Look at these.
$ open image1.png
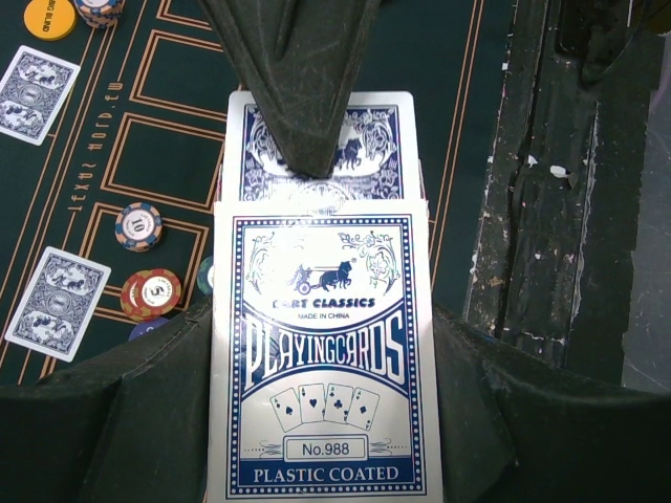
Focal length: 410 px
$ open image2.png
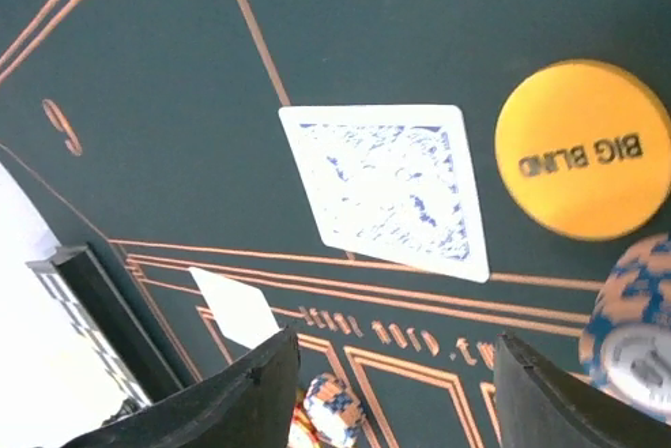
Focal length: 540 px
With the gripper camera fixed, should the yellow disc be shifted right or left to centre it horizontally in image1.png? right
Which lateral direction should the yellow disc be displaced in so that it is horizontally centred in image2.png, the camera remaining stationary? left
